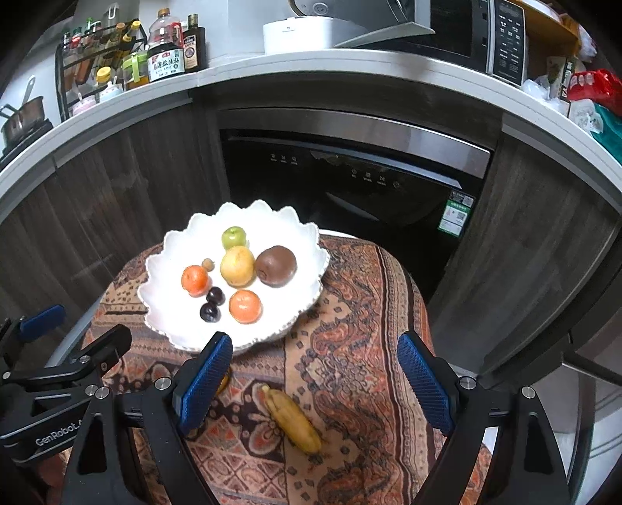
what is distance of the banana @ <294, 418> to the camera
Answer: 21.8cm from the camera.
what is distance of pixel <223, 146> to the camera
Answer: 53.2cm from the camera.
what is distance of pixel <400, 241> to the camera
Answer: 47.7cm from the camera.
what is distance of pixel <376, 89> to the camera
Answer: 29.4cm from the camera.
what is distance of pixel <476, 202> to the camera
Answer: 33.4cm from the camera.
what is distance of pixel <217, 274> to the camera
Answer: 38.2cm from the camera.
